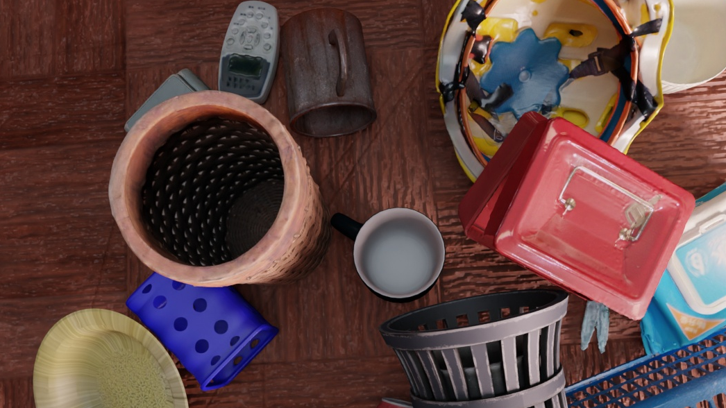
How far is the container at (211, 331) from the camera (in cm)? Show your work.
Edges: (153, 273), (246, 366)
True size ~ 13.0 cm
Size in the image = sqrt((246 - 153)**2 + (366 - 273)**2) = 132 px
Focal length ~ 640 px
Depth = focal length * true size / size in the image = 640 * 13.0 / 132 = 63.0 cm
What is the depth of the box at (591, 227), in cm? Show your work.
Edges: (485, 166), (667, 265)
True size ~ 18.6 cm
Size in the image = sqrt((667 - 485)**2 + (265 - 166)**2) = 207 px
Depth = focal length * true size / size in the image = 640 * 18.6 / 207 = 57.5 cm
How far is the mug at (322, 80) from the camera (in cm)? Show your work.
Edges: (326, 7), (326, 137)
True size ~ 13.1 cm
Size in the image = 137 - 7 = 130 px
Depth = focal length * true size / size in the image = 640 * 13.1 / 130 = 64.5 cm
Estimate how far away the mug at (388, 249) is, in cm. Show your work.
Edges: (332, 226), (436, 226)
True size ~ 10.3 cm
Size in the image = 436 - 332 = 104 px
Depth = focal length * true size / size in the image = 640 * 10.3 / 104 = 63.4 cm
